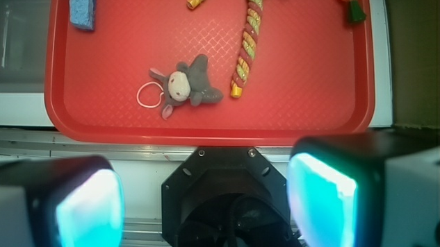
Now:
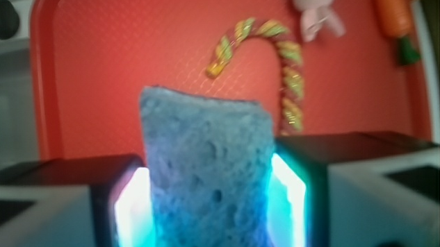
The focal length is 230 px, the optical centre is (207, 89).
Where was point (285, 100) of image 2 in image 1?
[244, 33]
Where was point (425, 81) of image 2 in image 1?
[369, 39]
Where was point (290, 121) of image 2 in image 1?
[246, 49]
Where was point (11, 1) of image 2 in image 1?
out of view
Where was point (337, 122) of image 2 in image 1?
[287, 60]
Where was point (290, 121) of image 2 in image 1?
[246, 48]
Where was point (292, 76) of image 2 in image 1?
[253, 15]
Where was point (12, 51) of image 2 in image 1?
out of view
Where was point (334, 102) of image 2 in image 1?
[287, 44]
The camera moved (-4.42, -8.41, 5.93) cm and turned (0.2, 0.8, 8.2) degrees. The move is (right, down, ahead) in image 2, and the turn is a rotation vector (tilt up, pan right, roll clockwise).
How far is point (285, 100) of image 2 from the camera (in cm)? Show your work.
Same point in image 1: (244, 33)
Lens distortion: small
With the camera's turn undone = (244, 33) rotated by (-0.2, -0.8, -8.2) degrees = (232, 29)
Shift in y = 29 - 100 = -71 px
Pixels from centre = 29 - 89 = -60 px
Depth = (focal length * move down - pixels from centre * move ahead) / shift = (230 * (-8.41) - (-60) * 5.93) / (-71) = (-1934.3 - (-355.8)) / (-71) = -1578.5 / (-71) = 22.2 cm
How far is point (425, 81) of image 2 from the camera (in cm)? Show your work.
Same point in image 1: (369, 39)
Lens distortion: too large to triangulate
Estimated depth ~ 22.9 cm
